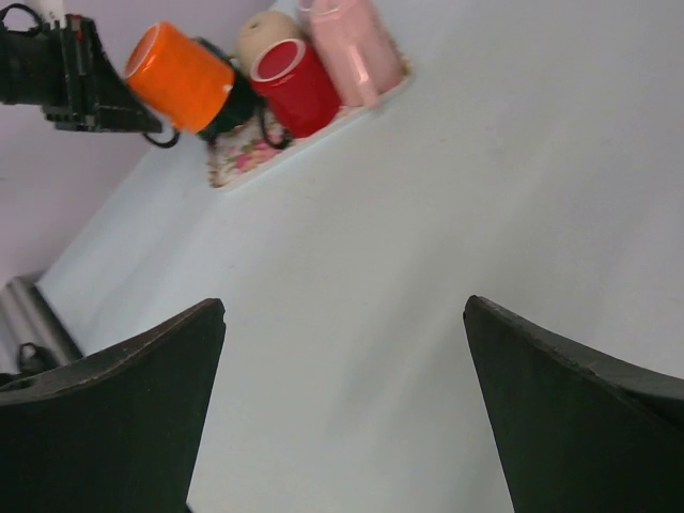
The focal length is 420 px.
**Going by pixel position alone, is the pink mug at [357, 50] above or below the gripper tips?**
Above

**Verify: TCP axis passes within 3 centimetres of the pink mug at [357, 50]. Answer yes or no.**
No

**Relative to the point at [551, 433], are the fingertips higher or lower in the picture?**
Higher

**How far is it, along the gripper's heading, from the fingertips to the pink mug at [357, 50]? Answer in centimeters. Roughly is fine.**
37

